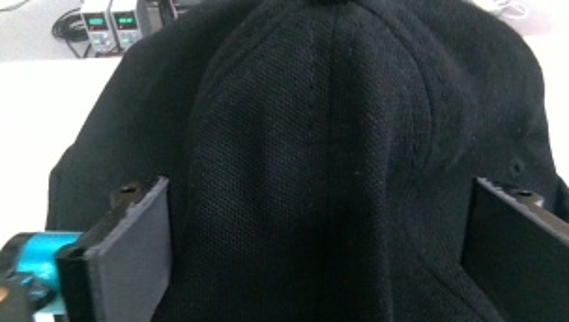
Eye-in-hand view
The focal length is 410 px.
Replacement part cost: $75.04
**Estimate the camera's range to the surface at (287, 190).**
approximately 87 millimetres

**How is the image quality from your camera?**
Slightly soft and grainy, with a bright background

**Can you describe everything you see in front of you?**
A black fabric cap with stitched seams fills most of my view, resting on a white surface. My gripper's dark jaws show at the lower left and right, with a shiny blue part beside the left one. In the background at the top left are some small devices with green displays and dark cables.

**Tell me the distance from the viewpoint to the surface at (330, 98).**
approximately 84 millimetres

**Quick sanity check: the cap @ (332, 100) more than 200 millimetres out from the camera?**
no

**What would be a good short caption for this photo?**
Black cap between gripper jaws

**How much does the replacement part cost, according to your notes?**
The replacement part costs $75.04.

**How far is the surface at (500, 118) away from the cap @ (332, 100)?**
approximately 60 millimetres

